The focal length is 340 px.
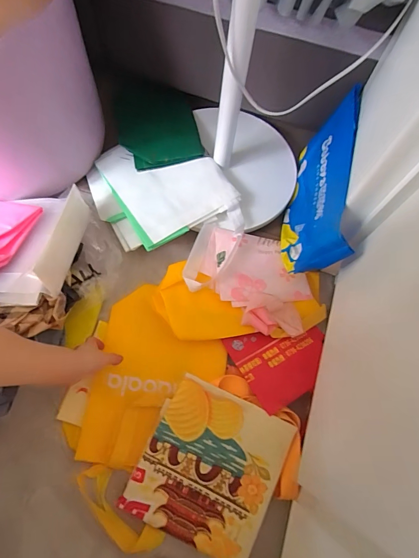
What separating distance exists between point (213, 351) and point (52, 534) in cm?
38.3

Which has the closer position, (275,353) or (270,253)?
(275,353)

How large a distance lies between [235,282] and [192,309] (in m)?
0.102

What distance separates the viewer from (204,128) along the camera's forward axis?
0.804 meters

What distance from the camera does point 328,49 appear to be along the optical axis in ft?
1.875

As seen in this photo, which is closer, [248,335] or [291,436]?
[291,436]

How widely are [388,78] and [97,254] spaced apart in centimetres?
59.2

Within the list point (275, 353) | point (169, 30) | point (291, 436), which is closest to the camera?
point (291, 436)

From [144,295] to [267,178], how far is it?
14.74 inches

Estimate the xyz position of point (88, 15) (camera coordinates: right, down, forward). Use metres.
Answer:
(-0.257, -0.561, 0.717)

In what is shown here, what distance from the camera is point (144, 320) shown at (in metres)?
0.627

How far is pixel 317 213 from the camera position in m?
0.609

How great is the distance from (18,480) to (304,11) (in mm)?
903

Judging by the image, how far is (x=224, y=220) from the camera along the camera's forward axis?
27.09 inches

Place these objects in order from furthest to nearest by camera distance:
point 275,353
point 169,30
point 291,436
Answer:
point 169,30 → point 275,353 → point 291,436

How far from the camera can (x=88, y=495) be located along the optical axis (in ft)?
1.709

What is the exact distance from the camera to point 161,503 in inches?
20.73

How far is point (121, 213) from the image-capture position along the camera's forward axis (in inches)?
26.89

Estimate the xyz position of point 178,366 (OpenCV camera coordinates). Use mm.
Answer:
(-57, 159, 611)

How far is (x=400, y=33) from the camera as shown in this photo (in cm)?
50.7

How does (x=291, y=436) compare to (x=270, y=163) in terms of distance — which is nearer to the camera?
(x=291, y=436)

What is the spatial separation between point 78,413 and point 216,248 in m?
0.386

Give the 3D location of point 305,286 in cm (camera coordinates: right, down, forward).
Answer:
(19.1, 1.4, 66.7)
